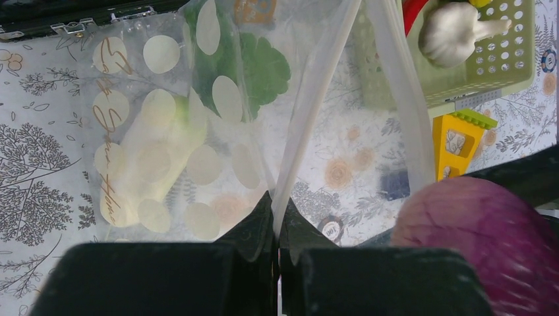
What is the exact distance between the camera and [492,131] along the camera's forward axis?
1.534ft

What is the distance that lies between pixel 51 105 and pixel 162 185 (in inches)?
4.48

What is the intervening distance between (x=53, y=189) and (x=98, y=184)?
35 millimetres

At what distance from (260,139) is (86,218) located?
184 mm

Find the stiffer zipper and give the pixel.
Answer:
(317, 99)

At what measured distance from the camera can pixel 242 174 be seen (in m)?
0.309

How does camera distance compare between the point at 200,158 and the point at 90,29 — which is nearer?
the point at 90,29

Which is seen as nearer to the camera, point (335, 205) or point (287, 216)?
point (287, 216)

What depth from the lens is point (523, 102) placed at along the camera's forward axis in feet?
1.603

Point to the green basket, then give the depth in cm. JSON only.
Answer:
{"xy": [507, 66], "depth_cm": 36.1}

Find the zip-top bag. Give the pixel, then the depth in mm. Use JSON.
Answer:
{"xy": [165, 151], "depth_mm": 269}

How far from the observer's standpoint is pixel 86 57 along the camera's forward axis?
0.802 feet

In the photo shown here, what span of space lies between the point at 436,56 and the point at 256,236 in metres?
0.397

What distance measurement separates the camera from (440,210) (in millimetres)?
89

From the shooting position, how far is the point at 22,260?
0.811 ft

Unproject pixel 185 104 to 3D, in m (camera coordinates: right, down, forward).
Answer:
(-0.092, -0.055, 0.272)

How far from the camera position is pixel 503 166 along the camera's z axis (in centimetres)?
11.3

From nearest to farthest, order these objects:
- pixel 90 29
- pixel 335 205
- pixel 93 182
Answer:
pixel 90 29
pixel 93 182
pixel 335 205

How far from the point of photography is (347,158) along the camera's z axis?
1.192 feet

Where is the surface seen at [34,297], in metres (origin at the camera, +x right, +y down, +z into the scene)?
(-0.223, 0.124, 0.254)
